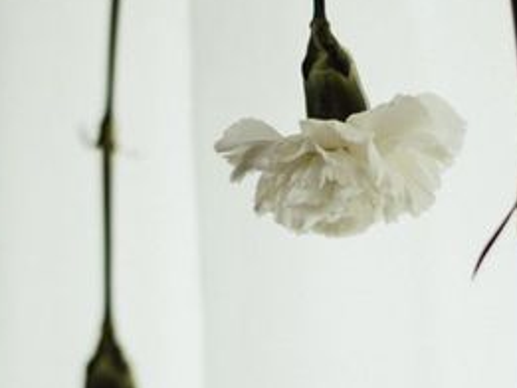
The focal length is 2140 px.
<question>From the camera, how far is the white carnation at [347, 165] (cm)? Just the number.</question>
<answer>59.9</answer>
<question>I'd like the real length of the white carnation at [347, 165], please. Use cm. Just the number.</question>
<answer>6.5</answer>
